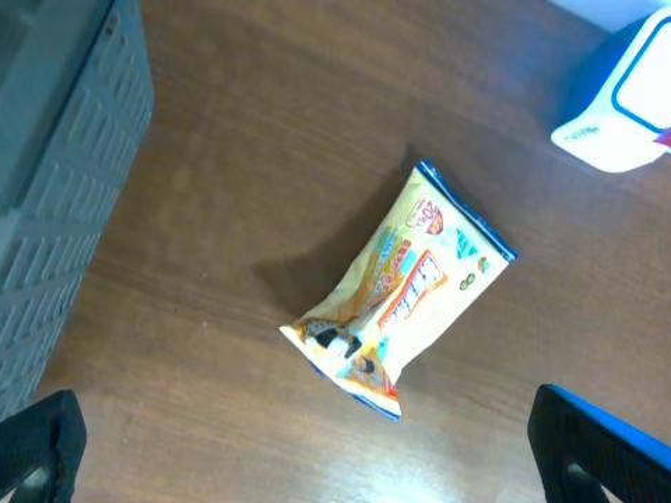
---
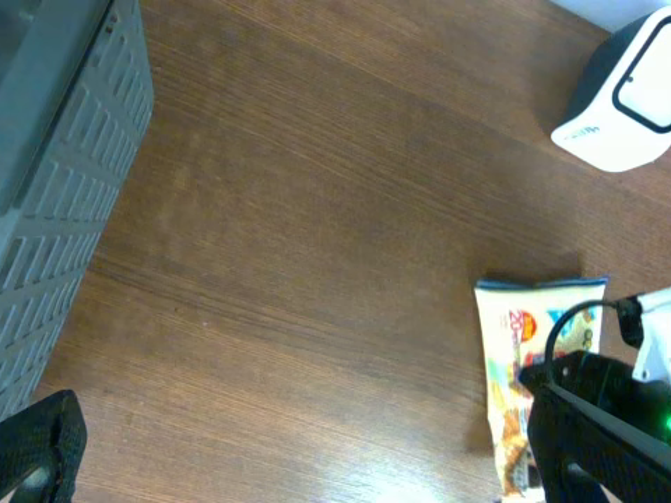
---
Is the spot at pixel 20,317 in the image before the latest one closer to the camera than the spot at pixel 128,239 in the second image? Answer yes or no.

yes

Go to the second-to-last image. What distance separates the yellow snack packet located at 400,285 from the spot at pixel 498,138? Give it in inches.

7.5 inches

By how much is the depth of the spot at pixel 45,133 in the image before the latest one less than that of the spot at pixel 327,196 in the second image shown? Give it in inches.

11.7 inches

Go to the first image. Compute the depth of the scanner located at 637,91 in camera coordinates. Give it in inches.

16.6 inches

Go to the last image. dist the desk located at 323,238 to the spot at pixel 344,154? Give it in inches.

3.3 inches

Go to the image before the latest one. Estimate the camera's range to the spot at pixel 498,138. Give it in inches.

18.6 inches

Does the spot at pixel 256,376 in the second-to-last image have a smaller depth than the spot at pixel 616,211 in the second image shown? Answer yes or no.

yes

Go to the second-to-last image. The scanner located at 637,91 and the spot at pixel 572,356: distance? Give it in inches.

10.5 inches

